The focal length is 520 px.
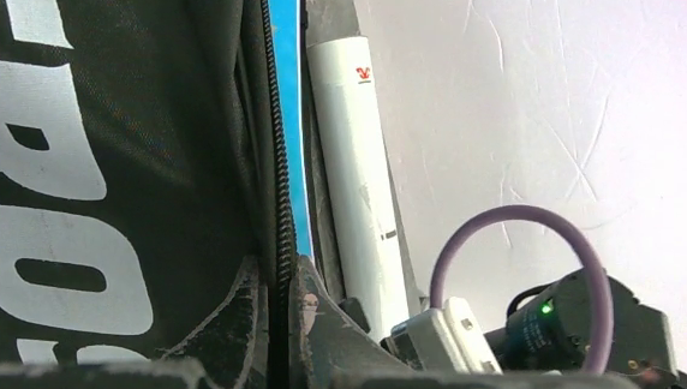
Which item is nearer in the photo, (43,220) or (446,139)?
(43,220)

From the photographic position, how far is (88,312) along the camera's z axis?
0.560 feet

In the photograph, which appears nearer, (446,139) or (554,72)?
(554,72)

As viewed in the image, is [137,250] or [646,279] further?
[646,279]

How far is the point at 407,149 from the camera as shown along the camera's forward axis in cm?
77.3

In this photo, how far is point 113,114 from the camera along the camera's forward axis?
0.14 m

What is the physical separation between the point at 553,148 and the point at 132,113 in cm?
65.4

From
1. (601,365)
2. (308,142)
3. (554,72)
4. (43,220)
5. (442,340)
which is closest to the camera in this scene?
(43,220)

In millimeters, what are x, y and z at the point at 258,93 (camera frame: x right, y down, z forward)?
(-19, -22, 114)

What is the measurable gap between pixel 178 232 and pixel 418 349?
125 mm

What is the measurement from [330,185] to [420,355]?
0.35 metres

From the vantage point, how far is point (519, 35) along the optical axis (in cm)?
67.1

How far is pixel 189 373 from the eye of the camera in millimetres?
33

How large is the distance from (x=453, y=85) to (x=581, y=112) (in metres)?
0.16

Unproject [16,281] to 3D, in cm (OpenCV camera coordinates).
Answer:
(-11.1, 3.0, 16.4)

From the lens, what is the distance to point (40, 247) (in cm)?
16.1

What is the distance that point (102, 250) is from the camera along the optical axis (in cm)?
16.2

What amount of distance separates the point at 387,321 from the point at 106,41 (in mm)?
479

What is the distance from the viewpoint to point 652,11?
0.62m

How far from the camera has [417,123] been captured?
75.4 centimetres

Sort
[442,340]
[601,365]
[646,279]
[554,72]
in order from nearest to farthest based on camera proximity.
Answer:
[442,340] < [601,365] < [554,72] < [646,279]

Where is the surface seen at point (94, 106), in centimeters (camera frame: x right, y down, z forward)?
(-7.2, -2.5, 14.2)

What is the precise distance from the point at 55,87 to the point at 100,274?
2.48 inches
